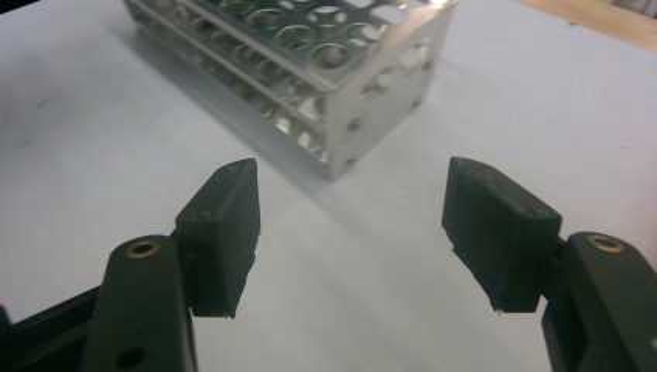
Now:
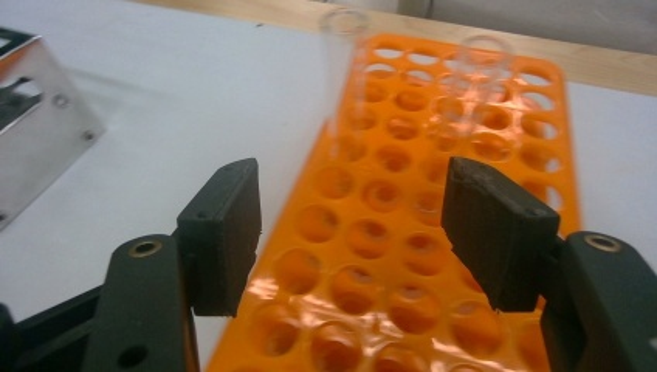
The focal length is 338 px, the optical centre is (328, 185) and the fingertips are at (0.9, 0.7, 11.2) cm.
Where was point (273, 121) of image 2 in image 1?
[608, 141]
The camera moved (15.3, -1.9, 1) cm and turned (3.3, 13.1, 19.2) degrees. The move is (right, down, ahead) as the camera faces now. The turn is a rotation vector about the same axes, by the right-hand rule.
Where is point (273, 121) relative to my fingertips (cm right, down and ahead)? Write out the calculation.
Match in image 1: (608, 141)
Lens distortion: small
With the camera's turn undone = (608, 141) rotated by (-3.3, -13.1, -19.2) degrees = (474, 100)
Disparity in x = 474 − 273 = 201 px
Pixels from centre = 474 − 328 = 146 px
Depth = (focal length × move right − pixels from centre × move ahead) / disparity = (338 × 15.3 − 146 × 1) / 201 = (5171.4 − 146) / 201 = 5025.4 / 201 = 25.0 cm
Right of the camera = (x − centre x) × depth / focal length = (273 − 328) × 25.0 / 338 = -4.1 cm
Down from the camera = (y − centre y) × depth / focal length = (121 − 185) × 25.0 / 338 = -4.7 cm
Offset = (right, down, depth) − fingertips = (-4.1, -4.7, 25.0) − (0.9, 0.7, 11.2) = (-5.0, -5.4, 13.8) cm
Would the fingertips close on that exact spot? no
